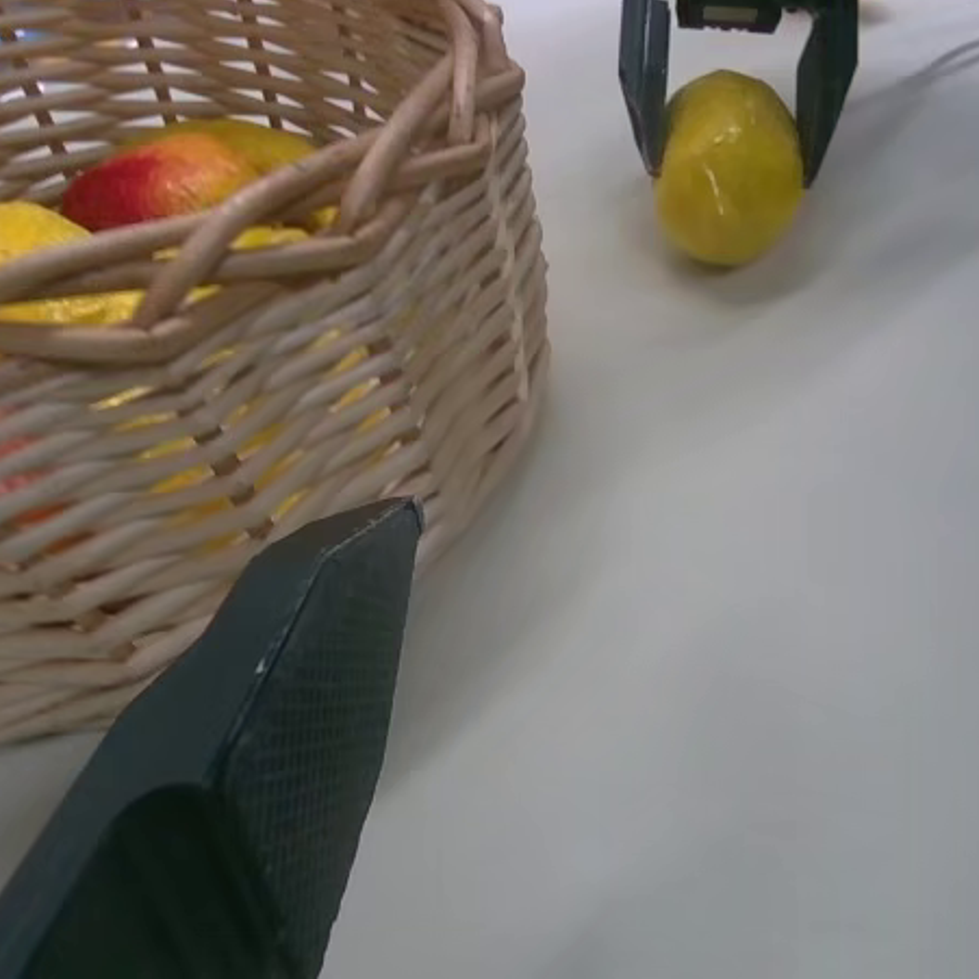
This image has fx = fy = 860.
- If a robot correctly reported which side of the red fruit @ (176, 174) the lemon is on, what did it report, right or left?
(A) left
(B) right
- B
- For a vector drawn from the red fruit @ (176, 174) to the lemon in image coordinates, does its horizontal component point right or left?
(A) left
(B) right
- B
